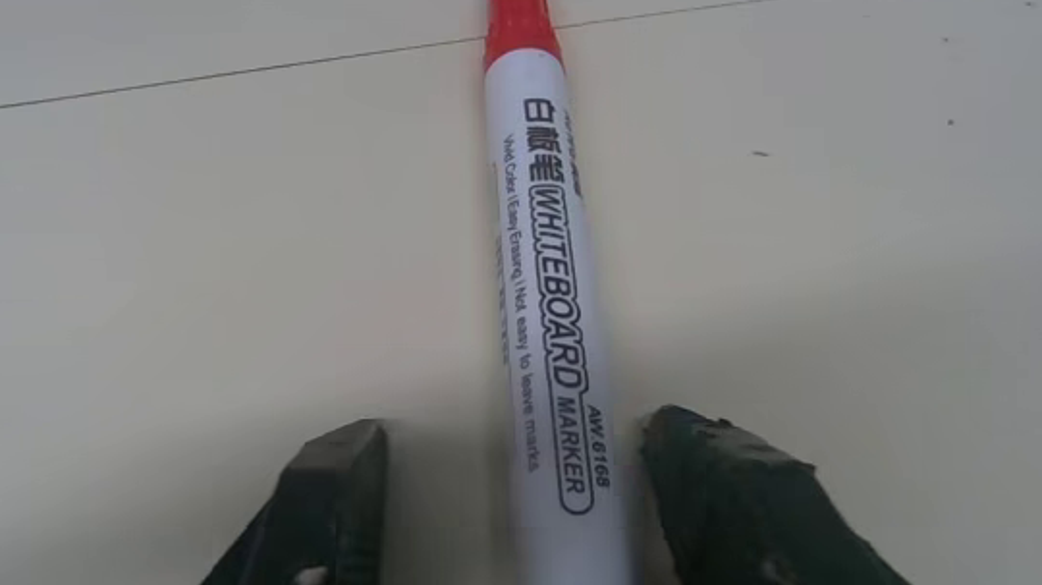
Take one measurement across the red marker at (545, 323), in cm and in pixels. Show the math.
Actual size: about 1.3 cm
Edges: (504, 327), (598, 319)
Size in the image = sqrt((598 - 504)^2 + (327 - 319)^2) = 94 px
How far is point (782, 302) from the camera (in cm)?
11.7
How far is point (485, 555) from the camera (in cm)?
9.9
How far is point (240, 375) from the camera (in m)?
0.112
